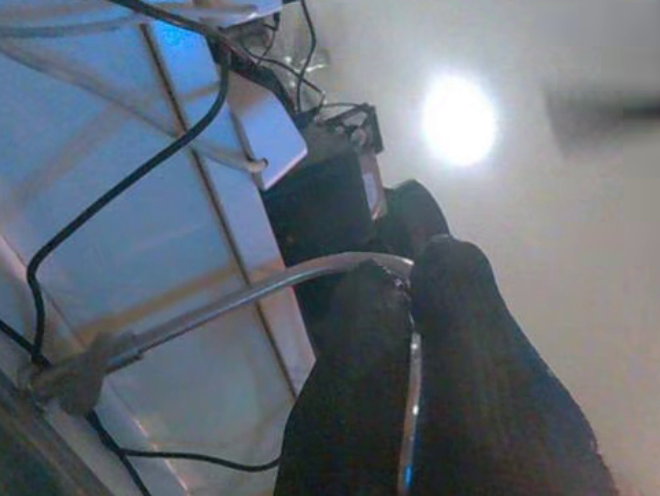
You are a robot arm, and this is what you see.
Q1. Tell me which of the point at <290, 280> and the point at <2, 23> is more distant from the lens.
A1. the point at <290, 280>

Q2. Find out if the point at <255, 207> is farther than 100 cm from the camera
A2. no

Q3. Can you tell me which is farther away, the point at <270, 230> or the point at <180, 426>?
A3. the point at <180, 426>

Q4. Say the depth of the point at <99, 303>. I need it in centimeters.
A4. about 44.6 cm

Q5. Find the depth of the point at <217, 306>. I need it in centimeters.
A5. about 42.6 cm

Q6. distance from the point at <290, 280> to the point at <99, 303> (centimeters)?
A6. about 15.2 cm

